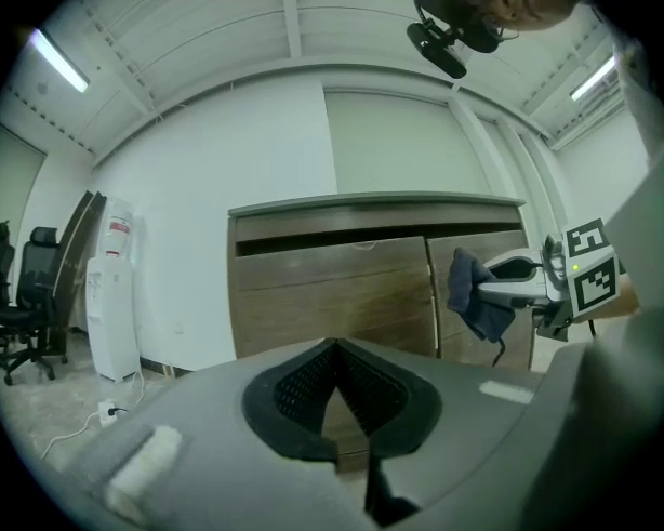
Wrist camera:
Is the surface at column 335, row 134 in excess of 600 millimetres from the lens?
yes
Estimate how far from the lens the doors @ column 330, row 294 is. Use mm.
271 millimetres
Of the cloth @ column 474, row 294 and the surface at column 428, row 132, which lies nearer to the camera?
the cloth @ column 474, row 294
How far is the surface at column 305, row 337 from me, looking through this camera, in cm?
26.2 centimetres
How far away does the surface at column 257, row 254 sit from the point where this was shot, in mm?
281 millimetres
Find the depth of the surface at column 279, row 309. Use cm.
26.5 centimetres
